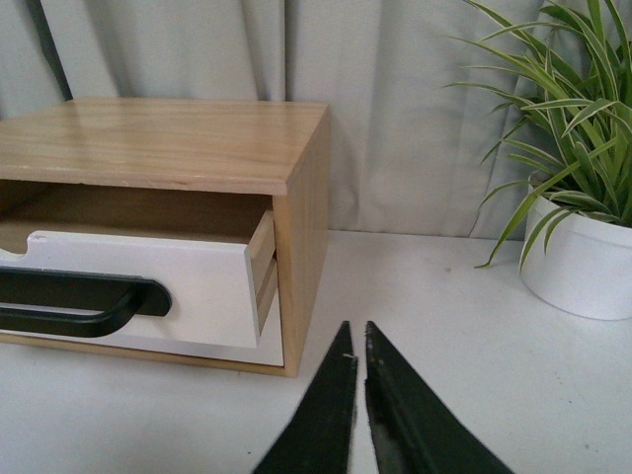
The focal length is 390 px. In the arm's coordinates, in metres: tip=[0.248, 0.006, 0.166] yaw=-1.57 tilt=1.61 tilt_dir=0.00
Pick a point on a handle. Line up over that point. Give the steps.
Handle: at (148, 295)
Where the gripper would land: below the image
Gap right in the image ~ -0.114 m
Gap up in the image ~ 0.123 m
Image right, in the arm's axes = (cos(yaw), sin(yaw)) = (cos(-1.57), sin(-1.57)) = (0.001, -1.000)
Image up, in the arm's axes = (-sin(yaw), cos(yaw)) = (1.000, 0.001)
Move = gap right * image right + gap up * image up = -0.114 * (0.001, -1.000) + 0.123 * (1.000, 0.001) = (0.123, 0.114) m
Target = tip + move = (0.248, 0.006) + (0.123, 0.114) = (0.371, 0.120) m
Length of the move = sqrt(0.123**2 + 0.114**2) = 0.168 m
Lined up already (within 0.02 m)? 0.168 >= 0.02, so no
